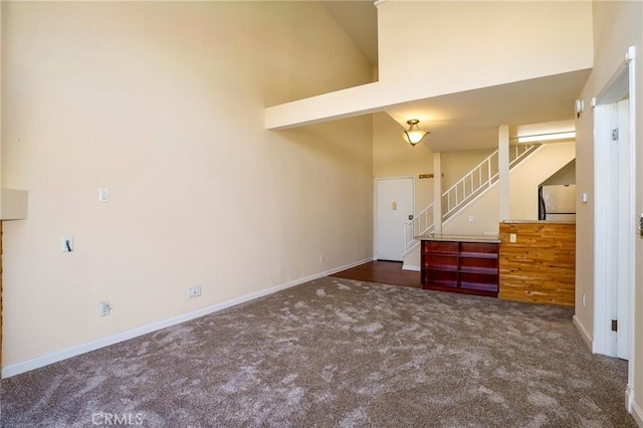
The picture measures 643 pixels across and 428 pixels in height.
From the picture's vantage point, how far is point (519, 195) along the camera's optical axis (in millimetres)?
6117

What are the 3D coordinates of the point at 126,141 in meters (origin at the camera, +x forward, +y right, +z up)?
(3.03, -1.91, 0.71)

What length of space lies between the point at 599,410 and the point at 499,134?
12.4 feet

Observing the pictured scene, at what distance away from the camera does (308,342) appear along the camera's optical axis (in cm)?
289

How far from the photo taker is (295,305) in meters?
4.02

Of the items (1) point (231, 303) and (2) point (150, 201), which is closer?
(2) point (150, 201)

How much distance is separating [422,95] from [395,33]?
85cm

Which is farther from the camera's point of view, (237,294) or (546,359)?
(237,294)

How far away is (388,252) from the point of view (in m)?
7.70

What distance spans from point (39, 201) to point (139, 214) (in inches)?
30.3

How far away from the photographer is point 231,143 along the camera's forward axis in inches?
161

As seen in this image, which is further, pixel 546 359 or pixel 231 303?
pixel 231 303

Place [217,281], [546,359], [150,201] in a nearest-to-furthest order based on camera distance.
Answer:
[546,359] → [150,201] → [217,281]

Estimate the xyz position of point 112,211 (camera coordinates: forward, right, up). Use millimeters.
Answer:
(2928, -1974, 24)

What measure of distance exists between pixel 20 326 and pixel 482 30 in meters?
4.80

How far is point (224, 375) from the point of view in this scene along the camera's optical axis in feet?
7.59

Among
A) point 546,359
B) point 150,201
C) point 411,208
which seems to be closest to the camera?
point 546,359

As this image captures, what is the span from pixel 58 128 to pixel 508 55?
4.07 m

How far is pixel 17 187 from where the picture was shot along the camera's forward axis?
2.40 meters

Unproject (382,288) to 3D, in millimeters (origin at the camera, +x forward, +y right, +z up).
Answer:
(4871, 953, -1174)

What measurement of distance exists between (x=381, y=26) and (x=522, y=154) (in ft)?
14.0

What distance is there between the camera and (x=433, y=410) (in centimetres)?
187

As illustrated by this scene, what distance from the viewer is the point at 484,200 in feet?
18.1
